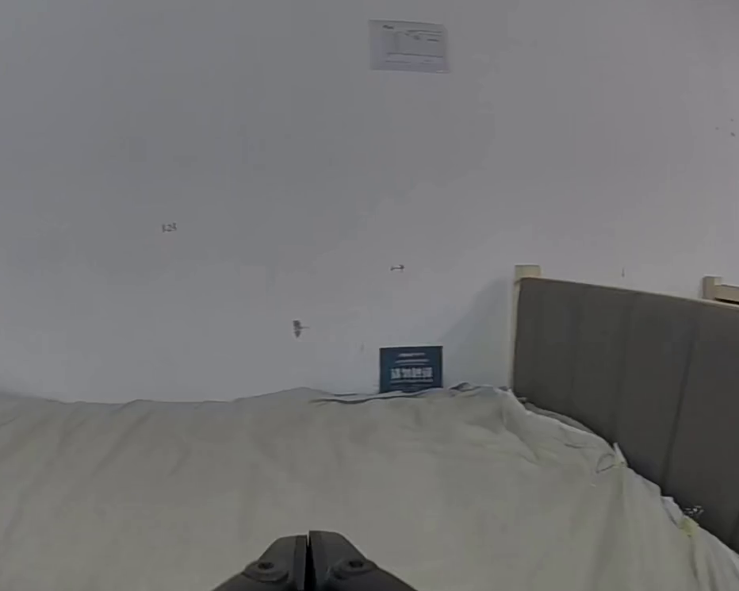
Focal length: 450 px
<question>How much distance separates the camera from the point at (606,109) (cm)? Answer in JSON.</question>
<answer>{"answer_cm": 125.6}</answer>
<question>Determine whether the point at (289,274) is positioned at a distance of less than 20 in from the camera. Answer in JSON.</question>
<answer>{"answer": false}</answer>
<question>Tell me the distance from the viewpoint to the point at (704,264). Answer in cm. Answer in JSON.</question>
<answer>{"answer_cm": 135.3}</answer>
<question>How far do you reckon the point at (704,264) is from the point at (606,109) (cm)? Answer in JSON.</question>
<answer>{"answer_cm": 65.0}</answer>
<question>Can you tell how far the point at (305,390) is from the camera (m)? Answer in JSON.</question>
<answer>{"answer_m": 1.184}</answer>
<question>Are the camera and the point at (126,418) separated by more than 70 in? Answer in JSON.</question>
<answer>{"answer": false}</answer>
